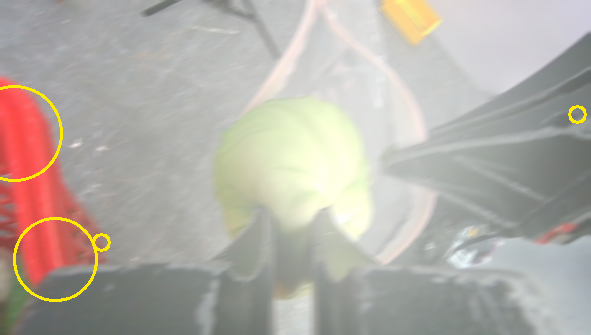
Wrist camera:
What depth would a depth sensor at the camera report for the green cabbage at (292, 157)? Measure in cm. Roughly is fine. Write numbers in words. twelve centimetres
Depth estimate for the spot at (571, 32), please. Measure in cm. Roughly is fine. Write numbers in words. forty-eight centimetres
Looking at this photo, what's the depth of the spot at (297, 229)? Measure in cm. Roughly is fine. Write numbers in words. eleven centimetres
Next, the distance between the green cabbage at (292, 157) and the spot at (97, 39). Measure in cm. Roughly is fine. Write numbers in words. thirty-eight centimetres
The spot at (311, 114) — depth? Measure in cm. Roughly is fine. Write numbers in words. thirteen centimetres
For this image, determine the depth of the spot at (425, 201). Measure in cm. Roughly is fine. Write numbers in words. nineteen centimetres
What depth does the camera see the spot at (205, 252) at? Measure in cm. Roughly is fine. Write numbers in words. thirty-five centimetres
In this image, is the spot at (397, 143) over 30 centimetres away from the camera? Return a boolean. false
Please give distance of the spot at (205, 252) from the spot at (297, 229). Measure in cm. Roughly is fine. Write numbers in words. twenty-seven centimetres
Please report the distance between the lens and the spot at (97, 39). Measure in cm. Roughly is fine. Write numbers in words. thirty-seven centimetres
